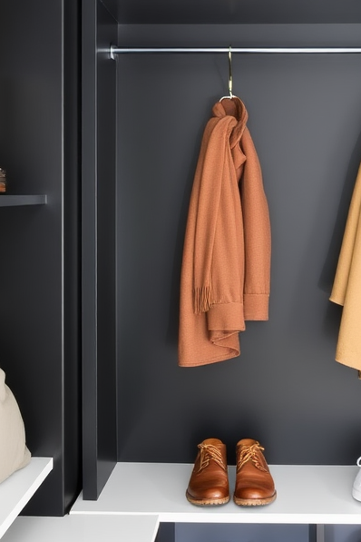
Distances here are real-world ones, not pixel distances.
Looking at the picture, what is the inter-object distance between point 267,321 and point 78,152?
816 mm

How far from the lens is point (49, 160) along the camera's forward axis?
215 cm

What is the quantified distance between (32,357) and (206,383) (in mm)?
660

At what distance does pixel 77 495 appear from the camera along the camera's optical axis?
234 centimetres

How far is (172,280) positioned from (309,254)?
0.43 m

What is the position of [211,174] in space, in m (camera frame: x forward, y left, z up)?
(2.43, -0.09, 0.28)

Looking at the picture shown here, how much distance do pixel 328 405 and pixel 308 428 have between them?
0.09m

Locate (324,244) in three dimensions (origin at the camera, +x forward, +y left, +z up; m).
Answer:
(2.60, -0.45, 0.08)

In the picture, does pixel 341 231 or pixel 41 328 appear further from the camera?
pixel 341 231

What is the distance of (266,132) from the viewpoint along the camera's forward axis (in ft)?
8.45

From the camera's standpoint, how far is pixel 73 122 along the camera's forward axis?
2222mm

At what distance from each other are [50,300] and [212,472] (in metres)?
0.65

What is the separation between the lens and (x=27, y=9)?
2.13 meters

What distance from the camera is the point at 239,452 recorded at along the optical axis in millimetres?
2459

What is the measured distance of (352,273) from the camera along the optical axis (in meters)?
2.42

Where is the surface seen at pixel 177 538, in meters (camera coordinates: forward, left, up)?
(2.64, 0.01, -0.83)

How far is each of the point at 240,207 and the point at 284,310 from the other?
1.23ft

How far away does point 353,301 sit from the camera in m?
2.41

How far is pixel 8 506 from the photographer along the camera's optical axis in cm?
180
